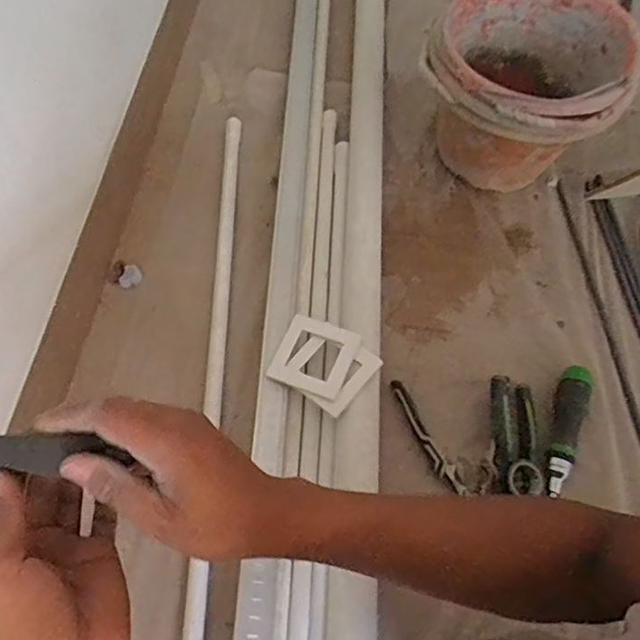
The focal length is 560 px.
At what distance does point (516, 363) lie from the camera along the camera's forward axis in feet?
2.31

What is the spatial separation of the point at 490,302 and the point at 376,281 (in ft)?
0.51

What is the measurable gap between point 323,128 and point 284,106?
72 mm

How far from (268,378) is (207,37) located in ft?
2.02

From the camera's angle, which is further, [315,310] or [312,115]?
[312,115]

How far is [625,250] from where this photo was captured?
791 mm

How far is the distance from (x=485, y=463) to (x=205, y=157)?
0.58 metres

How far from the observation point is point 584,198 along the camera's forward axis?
839 millimetres

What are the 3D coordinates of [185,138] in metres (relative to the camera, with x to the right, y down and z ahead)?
(-0.207, -0.279, 0.869)

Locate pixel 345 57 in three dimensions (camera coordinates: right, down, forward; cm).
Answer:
(4.0, -42.4, 91.9)

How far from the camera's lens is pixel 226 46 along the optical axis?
0.93 meters

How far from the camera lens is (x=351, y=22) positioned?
0.96m

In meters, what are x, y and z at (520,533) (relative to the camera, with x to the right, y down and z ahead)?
(0.128, 0.137, 0.361)

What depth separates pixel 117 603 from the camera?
32.2cm

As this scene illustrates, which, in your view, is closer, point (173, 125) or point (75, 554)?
point (75, 554)

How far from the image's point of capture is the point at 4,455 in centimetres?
33.7

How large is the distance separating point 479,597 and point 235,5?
959 millimetres

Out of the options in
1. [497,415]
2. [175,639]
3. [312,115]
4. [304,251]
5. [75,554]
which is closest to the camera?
[75,554]

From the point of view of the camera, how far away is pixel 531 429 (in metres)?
0.65

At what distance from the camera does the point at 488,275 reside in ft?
2.54

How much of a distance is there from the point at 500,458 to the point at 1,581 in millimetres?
510

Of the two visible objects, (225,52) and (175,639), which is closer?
(175,639)

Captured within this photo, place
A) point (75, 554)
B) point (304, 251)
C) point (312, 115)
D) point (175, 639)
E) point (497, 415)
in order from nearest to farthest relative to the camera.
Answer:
point (75, 554) → point (175, 639) → point (497, 415) → point (304, 251) → point (312, 115)
